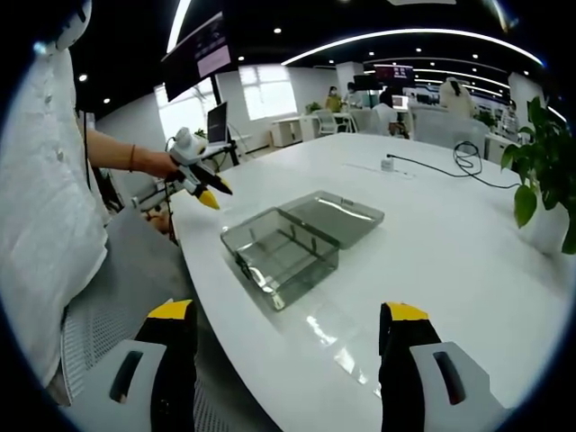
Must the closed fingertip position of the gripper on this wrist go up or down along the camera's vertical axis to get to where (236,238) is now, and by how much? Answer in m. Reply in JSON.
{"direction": "up", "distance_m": 0.029}

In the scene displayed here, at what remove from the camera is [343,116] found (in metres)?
3.224

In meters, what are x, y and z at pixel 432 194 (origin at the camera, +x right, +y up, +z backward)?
(0.357, 0.063, -0.372)

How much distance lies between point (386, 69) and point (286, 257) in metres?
2.919

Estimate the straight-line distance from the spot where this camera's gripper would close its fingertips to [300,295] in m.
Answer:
0.110

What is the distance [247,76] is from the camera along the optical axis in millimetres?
4187

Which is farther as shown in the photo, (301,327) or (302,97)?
(302,97)

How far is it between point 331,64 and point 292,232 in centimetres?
705.4

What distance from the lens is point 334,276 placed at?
0.829 feet

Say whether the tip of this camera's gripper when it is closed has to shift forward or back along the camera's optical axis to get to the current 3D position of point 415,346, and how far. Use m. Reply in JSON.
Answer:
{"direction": "back", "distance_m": 0.073}

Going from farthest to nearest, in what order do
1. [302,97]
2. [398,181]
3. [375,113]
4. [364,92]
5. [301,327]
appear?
[302,97]
[364,92]
[375,113]
[398,181]
[301,327]

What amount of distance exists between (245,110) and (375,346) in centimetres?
558.7

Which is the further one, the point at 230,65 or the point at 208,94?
the point at 208,94

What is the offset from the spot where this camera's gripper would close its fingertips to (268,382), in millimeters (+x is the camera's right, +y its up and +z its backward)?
(-25, -106, -17)

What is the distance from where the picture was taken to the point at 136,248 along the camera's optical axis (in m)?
0.249

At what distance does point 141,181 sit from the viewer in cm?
214.8

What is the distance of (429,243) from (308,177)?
0.413 m

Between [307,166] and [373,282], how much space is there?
534mm

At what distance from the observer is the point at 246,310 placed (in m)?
0.228

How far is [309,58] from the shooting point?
434.6 centimetres

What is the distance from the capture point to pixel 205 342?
0.192m

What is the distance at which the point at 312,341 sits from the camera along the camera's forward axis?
179mm

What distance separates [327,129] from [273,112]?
235.3 centimetres

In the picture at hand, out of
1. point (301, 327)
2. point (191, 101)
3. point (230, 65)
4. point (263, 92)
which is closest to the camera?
point (301, 327)

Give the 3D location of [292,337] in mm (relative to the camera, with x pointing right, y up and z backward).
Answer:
(5, -134, -188)

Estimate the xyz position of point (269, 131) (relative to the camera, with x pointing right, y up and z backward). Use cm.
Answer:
(-56.4, 257.9, -513.5)

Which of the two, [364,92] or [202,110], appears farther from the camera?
[202,110]
